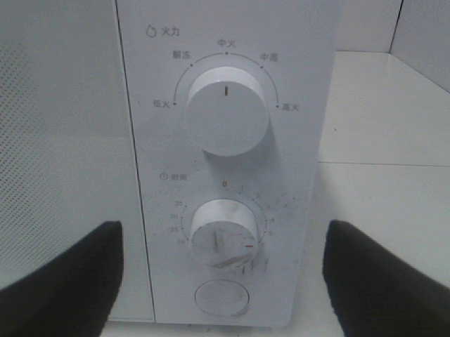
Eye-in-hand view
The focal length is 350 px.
Prompt: Is the round button higher or lower than the gripper's aim point in the wrist camera, and by what distance?
Response: down 0.099 m

Prompt: How far is the timer knob at x=223, y=233 in front of your fingers, counting only the gripper's forward direction?
Response: 0.055 m

Prompt: Please report the distance between the fingertips and the power knob at x=226, y=111.
Response: 0.058 m

